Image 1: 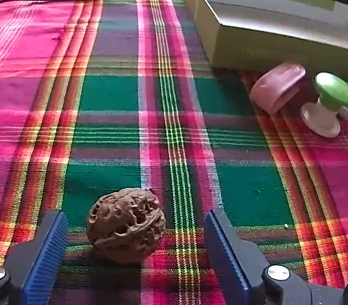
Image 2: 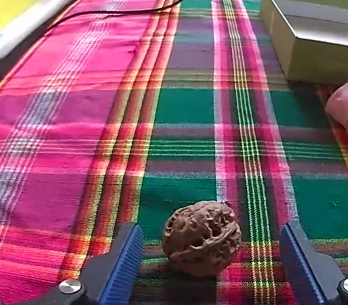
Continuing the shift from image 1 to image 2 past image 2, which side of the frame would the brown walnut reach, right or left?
right

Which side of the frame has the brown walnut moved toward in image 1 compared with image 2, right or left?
left

